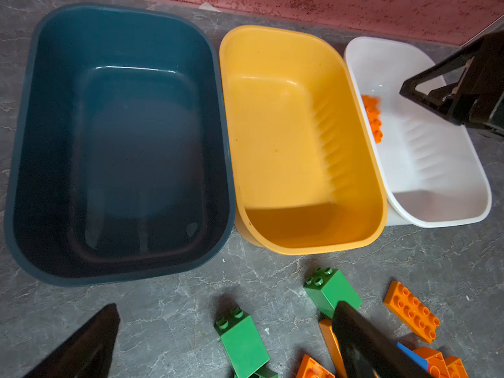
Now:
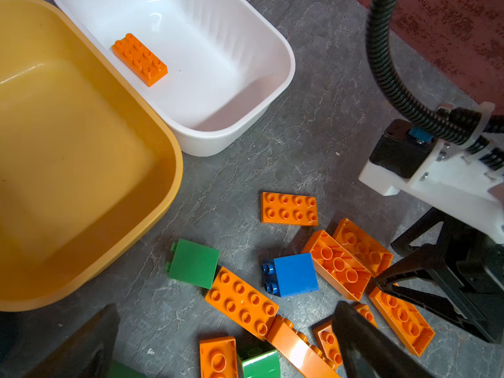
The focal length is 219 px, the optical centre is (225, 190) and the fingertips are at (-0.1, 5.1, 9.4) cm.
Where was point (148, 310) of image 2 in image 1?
[279, 299]
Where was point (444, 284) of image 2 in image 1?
out of view
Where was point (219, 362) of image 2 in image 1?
out of view
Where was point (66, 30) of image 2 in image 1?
[339, 76]
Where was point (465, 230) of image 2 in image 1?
out of view
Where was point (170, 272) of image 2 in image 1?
[320, 289]
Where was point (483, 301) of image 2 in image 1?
out of view
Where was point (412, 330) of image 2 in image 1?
out of view
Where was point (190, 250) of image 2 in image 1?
[343, 284]
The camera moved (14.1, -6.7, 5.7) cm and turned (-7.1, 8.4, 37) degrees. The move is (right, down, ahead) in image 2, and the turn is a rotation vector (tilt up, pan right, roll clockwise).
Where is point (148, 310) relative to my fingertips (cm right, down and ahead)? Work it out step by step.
Match in image 1: (279, 299)
Lens distortion: small
With the camera's turn undone = (279, 299) rotated by (7.1, -8.4, -37) degrees = (288, 225)
Disparity in x = 288 - 148 = 140 px
Pixels from centre = 288 - 225 = 63 px
Depth = (focal length * move right - pixels from centre * move ahead) / disparity = (219 * 14.1 - 63 * 5.7) / 140 = (3087.9 - 359.1) / 140 = 2728.8 / 140 = 19.5 cm
Right of the camera: about -6.9 cm
Down from the camera: about 10.0 cm
Offset = (right, down, depth) - fingertips = (-6.9, 10.0, 19.5) - (-0.1, 5.1, 9.4) = (-6.8, 4.9, 10.1) cm
Would the fingertips close on that exact spot? no
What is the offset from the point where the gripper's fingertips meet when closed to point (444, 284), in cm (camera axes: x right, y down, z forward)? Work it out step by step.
Match in image 1: out of view, so can't triangulate
Depth by eye: about 15.0 cm
Right of the camera: about 15.1 cm
Down from the camera: about 6.0 cm
Offset = (right, down, depth) - fingertips = (15.1, 6.0, 15.0) - (-0.1, 5.1, 9.4) = (15.2, 0.9, 5.6) cm
Would the fingertips close on that exact spot? no
